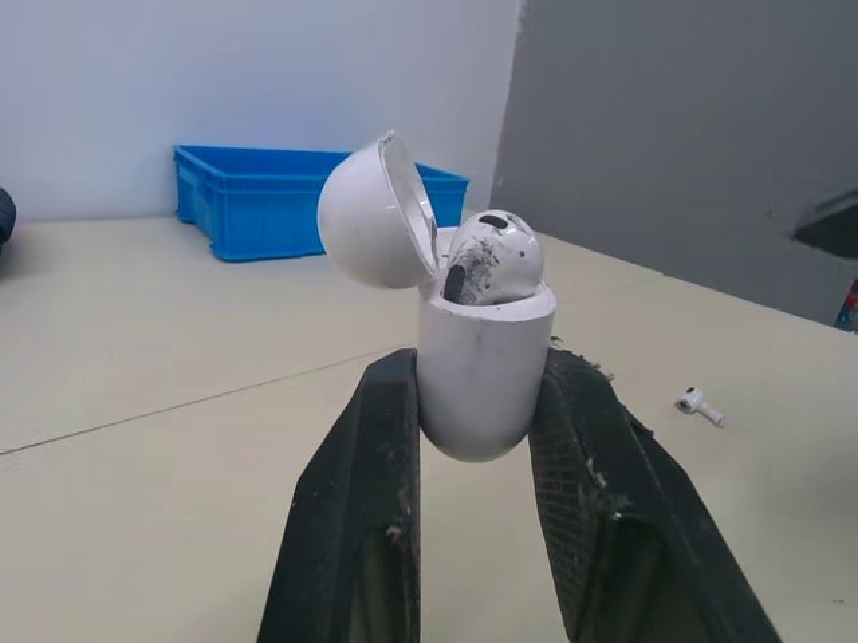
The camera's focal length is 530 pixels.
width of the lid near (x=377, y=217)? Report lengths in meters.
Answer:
0.017 m
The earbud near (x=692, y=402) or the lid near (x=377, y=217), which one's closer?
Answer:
the lid
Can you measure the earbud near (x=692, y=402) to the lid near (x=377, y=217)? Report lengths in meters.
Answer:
0.312 m
